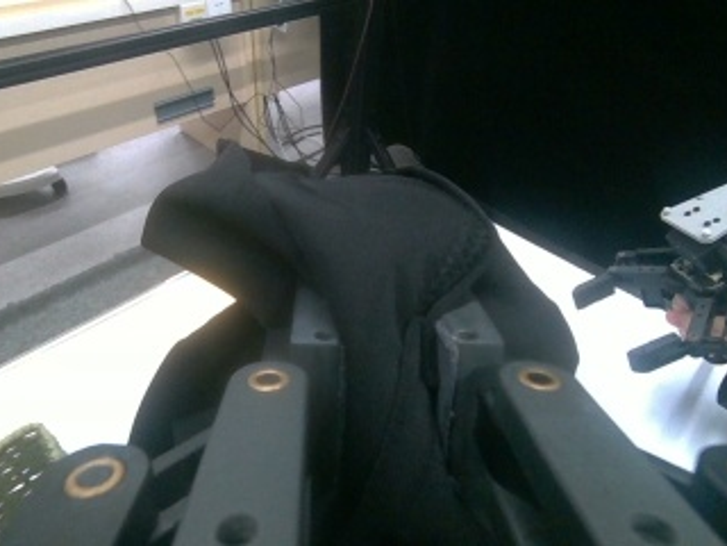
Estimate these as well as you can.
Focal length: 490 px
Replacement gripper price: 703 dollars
Question: What's the distance to the black garment at pixel (355, 296) from the camera position? Reply in plain English.
Answer: It's roughly 9 cm from the lens.

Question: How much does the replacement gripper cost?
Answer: The replacement gripper costs 703 dollars.

Question: Which sits closer to the camera, the point at (237, 62) or the point at (110, 353), in this frame? Reply in plain English.
Answer: Going with the point at (110, 353).

Question: How far back from the lens is the point at (716, 214)? Reply in plain English.
Answer: 41 cm or so.

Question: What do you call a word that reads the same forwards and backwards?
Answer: A word that reads the same in both directions is called a palindrome.

Question: the point at (673, 180) further than 50 cm from cam
Answer yes or no.
Answer: yes

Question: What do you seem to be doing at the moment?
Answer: I seem to be gripping and handling a piece of dark fabric over a white table.

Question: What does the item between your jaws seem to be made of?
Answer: It seems to be made of soft woven or knitted fabric.

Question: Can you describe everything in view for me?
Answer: My gripper's dark jaws are in the foreground, closed around a bunched-up black cloth item above a bright white surface. Another robot gripper is at the right edge, and something green with a rough texture shows at the lower left. Behind are a dark backdrop, a grey floor, loose cables and some pale furniture.

